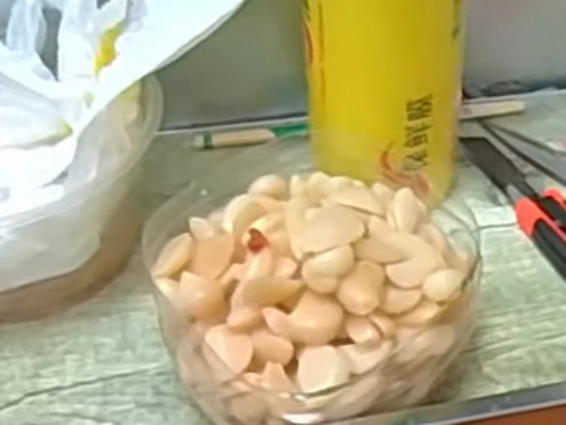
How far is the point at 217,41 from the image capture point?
0.63 meters

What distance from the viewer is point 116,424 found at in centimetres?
47.0

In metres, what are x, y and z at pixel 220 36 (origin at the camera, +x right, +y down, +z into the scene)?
(-0.040, -0.117, 0.633)

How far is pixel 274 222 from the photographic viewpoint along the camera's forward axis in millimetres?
448

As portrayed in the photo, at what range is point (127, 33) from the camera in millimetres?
505

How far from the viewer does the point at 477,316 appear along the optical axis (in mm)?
500

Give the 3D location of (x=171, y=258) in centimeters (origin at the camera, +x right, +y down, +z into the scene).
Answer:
(-5.0, 2.1, 45.2)

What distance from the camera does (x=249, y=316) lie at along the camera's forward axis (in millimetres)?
425

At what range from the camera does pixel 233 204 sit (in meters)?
0.47

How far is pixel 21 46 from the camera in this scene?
0.56 meters

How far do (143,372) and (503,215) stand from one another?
8.90 inches

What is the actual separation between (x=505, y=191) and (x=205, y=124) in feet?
0.67

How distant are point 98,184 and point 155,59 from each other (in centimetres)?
6.8

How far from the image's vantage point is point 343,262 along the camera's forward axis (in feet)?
1.36

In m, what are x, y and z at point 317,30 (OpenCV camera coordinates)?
(0.019, -0.095, 0.495)
